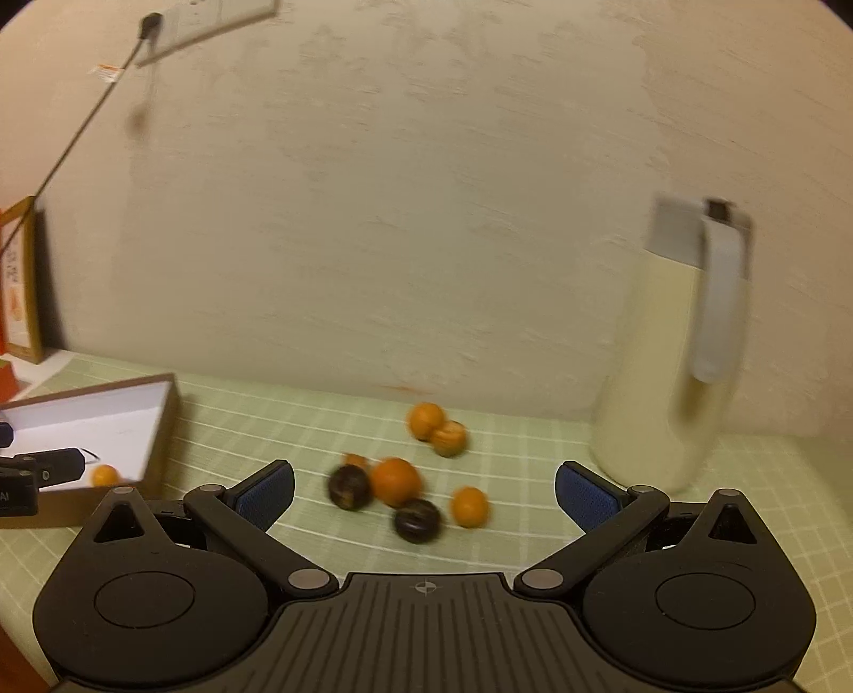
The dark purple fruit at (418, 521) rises 1 inch from the work surface.
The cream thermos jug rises 10 inches from the work surface.
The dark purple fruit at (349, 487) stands 1 inch high.
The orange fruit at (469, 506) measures 1 inch across.
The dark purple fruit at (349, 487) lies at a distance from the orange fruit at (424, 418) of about 4 inches.
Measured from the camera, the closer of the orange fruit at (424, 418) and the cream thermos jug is the cream thermos jug.
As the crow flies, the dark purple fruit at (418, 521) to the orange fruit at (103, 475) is 12 inches.
